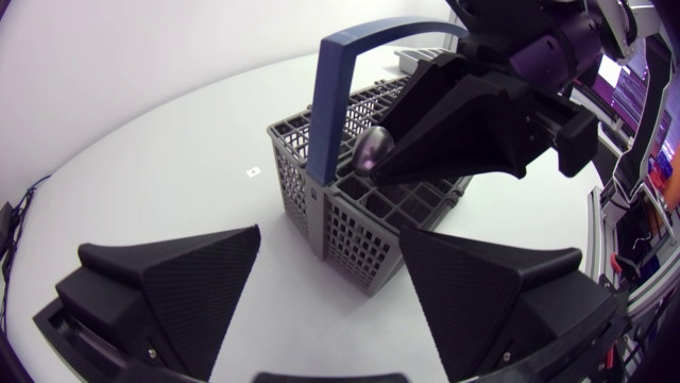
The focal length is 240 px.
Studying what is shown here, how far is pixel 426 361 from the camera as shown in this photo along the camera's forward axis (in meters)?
0.162

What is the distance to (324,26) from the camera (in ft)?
2.245

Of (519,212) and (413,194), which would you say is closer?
(413,194)

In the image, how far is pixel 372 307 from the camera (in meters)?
0.205

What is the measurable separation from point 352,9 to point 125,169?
0.822 meters

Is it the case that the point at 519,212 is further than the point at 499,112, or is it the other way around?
the point at 519,212

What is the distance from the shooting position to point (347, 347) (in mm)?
177

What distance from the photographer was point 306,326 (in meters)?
0.191

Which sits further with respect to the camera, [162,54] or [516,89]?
[162,54]

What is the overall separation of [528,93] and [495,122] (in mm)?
24

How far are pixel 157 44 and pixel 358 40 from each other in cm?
55.9

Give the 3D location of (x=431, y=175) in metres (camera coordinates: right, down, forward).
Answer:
(0.054, 0.001, 0.120)

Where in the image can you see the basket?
(351, 217)

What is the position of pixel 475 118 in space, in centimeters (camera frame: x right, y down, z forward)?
(7.3, -2.7, 10.3)

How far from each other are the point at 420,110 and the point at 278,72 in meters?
0.525

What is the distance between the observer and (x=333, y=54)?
10.4 cm

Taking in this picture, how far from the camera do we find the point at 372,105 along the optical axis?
0.238 m

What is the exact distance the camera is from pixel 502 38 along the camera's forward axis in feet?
0.312

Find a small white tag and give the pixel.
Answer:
(252, 171)
